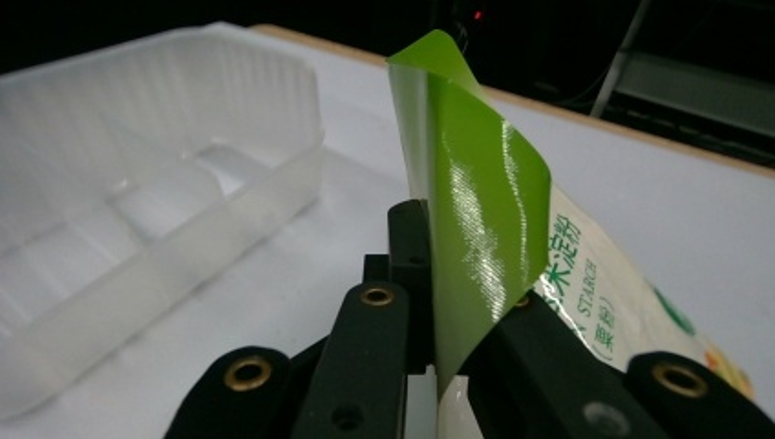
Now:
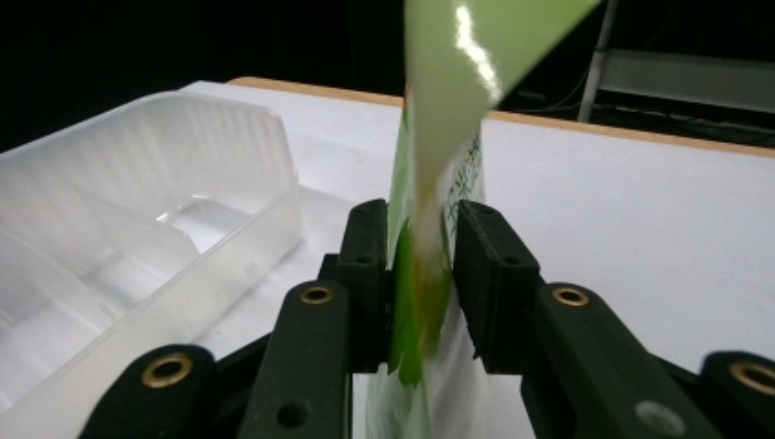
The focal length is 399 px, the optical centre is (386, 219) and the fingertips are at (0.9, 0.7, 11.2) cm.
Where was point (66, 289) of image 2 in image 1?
[87, 214]
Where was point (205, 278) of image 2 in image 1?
[225, 221]
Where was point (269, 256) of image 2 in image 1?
[286, 209]
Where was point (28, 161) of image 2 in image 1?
[56, 80]
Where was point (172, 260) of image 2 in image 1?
[192, 200]
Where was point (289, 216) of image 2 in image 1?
[310, 173]
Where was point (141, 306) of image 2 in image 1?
[161, 241]
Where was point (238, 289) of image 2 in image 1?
[253, 237]
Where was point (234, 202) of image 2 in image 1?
[253, 151]
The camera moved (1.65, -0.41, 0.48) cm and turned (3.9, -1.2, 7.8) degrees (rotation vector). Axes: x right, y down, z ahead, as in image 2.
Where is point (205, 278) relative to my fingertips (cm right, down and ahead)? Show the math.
Same point in image 1: (225, 221)
Lens distortion: small
With the camera's turn undone = (225, 221) rotated by (-3.9, 1.2, -7.8) degrees = (238, 269)
Disparity in x = 238 - 205 = 33 px
Pixels from centre = 238 - 386 = -148 px
Depth = (focal length × move right - pixels from centre × move ahead) / disparity = (399 × 1.65 - (-148) × 0.48) / 33 = (658.35 - (-71.04)) / 33 = 729.39 / 33 = 22.1 cm
Right of the camera = (x - centre x) × depth / focal length = (205 - 386) × 22.1 / 399 = -10.0 cm
Down from the camera = (y - centre y) × depth / focal length = (278 - 219) × 22.1 / 399 = 3.3 cm
From the fingertips = (right, down, depth) - fingertips = (-10.0, 3.3, 22.1) - (0.9, 0.7, 11.2) = (-10.9, 2.6, 10.9) cm
Is that point where the fingertips would close? no
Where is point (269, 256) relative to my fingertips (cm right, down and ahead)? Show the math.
Same point in image 1: (286, 209)
Lens distortion: small
With the camera's turn undone = (286, 209) rotated by (-3.9, 1.2, -7.8) degrees = (296, 249)
Disparity in x = 296 - 269 = 27 px
Pixels from centre = 296 - 386 = -90 px
Depth = (focal length × move right - pixels from centre × move ahead) / disparity = (399 × 1.65 - (-90) × 0.48) / 27 = (658.35 - (-43.2)) / 27 = 701.55 / 27 = 26.0 cm
Right of the camera = (x - centre x) × depth / focal length = (269 - 386) × 26.0 / 399 = -7.6 cm
Down from the camera = (y - centre y) × depth / focal length = (256 - 219) × 26.0 / 399 = 2.4 cm
From the fingertips = (right, down, depth) - fingertips = (-7.6, 2.4, 26.0) - (0.9, 0.7, 11.2) = (-8.5, 1.7, 14.8) cm
Is that point where the fingertips would close? no
